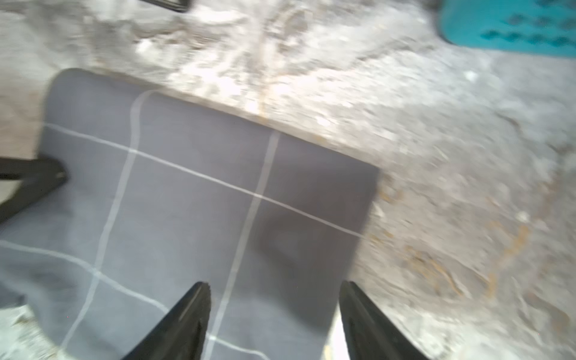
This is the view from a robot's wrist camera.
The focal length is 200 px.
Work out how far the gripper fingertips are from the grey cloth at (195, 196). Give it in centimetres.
8.4 cm.

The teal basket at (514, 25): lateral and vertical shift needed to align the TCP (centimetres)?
12.2 cm right, 10.7 cm up.

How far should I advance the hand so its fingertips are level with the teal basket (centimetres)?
6.6 cm.

